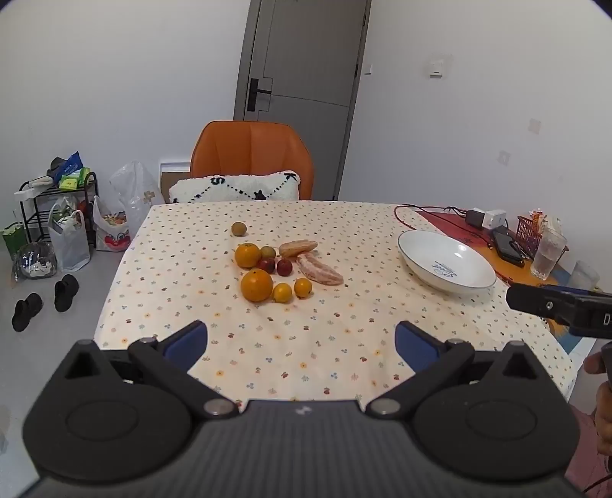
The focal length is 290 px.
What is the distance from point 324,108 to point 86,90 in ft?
5.74

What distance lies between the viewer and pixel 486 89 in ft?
2.92

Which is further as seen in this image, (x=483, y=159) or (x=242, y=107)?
(x=242, y=107)

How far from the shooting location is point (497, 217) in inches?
29.72

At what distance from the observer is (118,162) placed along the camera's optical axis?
160.7 centimetres

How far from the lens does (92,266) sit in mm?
1463

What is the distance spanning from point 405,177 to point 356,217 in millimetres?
1029

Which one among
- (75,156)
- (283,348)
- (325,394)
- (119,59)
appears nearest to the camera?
(325,394)

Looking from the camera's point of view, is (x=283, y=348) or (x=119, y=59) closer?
(x=283, y=348)

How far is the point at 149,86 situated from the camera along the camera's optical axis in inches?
56.17

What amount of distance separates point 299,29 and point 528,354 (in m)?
2.17

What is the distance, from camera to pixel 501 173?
921 millimetres

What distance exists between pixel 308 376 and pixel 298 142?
984 millimetres

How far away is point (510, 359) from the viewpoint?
0.07m

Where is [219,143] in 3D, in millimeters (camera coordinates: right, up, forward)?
(-307, 415, 966)

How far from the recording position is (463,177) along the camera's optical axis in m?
1.13

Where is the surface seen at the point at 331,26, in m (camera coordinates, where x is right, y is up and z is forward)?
(0.210, 1.661, 1.558)

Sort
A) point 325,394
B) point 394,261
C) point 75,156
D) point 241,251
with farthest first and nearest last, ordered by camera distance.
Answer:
point 75,156 → point 394,261 → point 241,251 → point 325,394

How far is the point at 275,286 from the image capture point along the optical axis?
1.222 feet

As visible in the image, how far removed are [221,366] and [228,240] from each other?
273mm

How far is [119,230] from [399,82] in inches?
78.94

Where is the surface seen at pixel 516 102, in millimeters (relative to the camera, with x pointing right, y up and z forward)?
(854, 615, 770)

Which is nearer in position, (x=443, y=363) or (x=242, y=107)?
(x=443, y=363)
